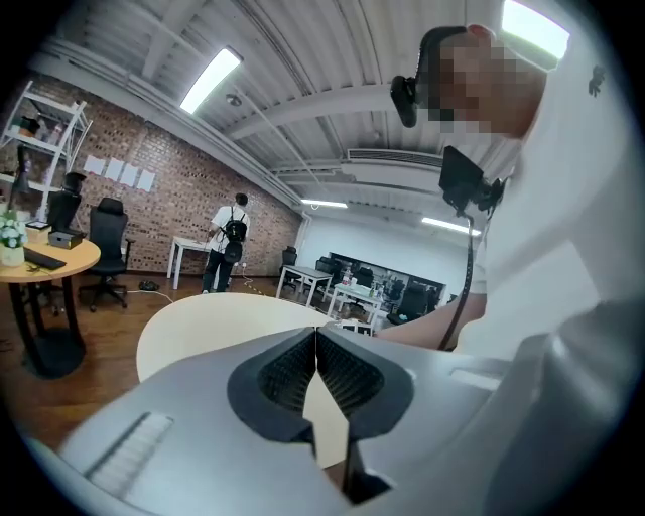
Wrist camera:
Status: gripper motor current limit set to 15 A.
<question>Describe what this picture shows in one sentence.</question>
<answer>A wide-angle view past a grey gripper with black jaws shows an office-like room with a brick wall, tables and chairs, one person close by on the right and another standing in the background.</answer>
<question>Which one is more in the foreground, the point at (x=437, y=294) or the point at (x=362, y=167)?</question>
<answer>The point at (x=362, y=167)</answer>
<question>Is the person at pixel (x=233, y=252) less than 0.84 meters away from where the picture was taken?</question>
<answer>No</answer>
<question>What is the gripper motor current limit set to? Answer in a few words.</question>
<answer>15 A</answer>
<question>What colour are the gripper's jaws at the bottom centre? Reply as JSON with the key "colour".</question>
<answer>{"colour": "black"}</answer>
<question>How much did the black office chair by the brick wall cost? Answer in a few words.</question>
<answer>Can't tell from the photo.</answer>
